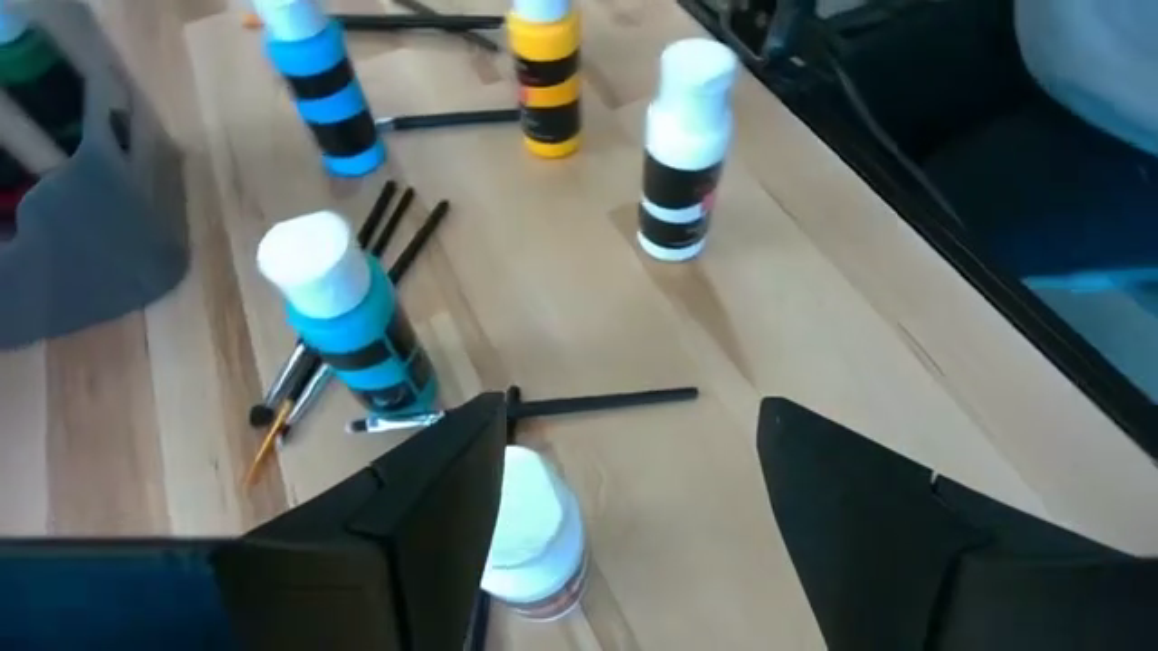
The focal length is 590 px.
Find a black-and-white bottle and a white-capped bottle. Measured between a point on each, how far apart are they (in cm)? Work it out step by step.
Black-and-white bottle: at (683, 152), depth ≈ 22.6 cm
White-capped bottle: at (529, 545), depth ≈ 12.3 cm
Offset across the image ≈ 12.4 cm
Depth offset = 22.6 - 12.3 = 10.3 cm
Total distance = sqrt(offset across the image^2 + depth offset^2) = sqrt(12.4^2 + 10.3^2) = 16.1 cm
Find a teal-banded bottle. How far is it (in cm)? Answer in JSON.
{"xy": [346, 308], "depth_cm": 18.1}
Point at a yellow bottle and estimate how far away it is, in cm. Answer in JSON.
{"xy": [545, 78], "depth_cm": 27.8}
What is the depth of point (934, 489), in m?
0.069
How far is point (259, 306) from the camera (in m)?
0.277
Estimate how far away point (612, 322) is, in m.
0.266
